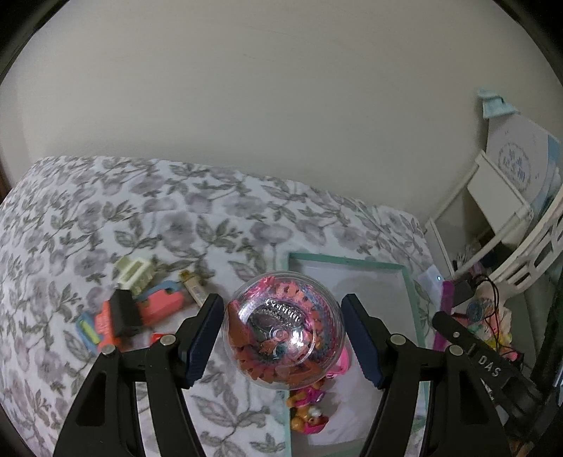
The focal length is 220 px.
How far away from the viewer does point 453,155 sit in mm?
389

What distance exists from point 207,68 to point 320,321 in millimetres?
446

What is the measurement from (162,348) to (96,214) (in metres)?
0.39

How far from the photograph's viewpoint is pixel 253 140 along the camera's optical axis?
1.350ft

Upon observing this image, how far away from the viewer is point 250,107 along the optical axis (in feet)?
1.19

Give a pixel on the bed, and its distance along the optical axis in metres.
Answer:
[106,218], 0.298 metres

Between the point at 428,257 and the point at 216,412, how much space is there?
0.52 metres

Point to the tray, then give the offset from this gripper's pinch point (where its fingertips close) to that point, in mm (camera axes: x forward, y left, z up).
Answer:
[410, 299], offset (190, -228, -66)

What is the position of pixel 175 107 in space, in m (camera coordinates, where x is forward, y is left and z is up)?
(0.349, 0.218, 0.280)

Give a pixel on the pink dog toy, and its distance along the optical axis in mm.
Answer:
(308, 411), 180 mm

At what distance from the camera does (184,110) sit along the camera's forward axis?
14.01 inches

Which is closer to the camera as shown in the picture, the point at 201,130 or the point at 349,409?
the point at 349,409

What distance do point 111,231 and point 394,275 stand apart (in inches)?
20.37

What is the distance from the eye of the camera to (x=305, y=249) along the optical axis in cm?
35.8

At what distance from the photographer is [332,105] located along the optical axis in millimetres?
352

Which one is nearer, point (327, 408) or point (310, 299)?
point (310, 299)

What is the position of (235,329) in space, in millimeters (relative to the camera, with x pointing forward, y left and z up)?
(103, 23, -45)

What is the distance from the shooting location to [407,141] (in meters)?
0.39

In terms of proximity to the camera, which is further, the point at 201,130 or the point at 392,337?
the point at 201,130

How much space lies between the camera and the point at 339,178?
469 millimetres

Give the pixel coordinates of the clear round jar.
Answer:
(283, 325)
